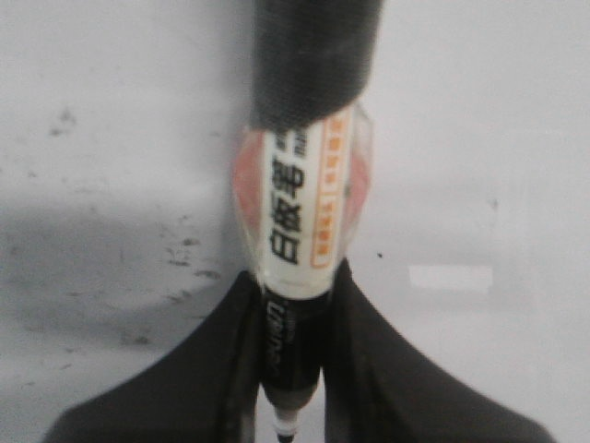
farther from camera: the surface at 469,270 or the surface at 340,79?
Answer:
The surface at 469,270.
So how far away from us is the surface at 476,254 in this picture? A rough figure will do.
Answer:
120mm.
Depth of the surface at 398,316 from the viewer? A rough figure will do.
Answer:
131mm.
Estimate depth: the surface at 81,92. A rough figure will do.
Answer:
95mm.
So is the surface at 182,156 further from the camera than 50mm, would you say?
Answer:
Yes.
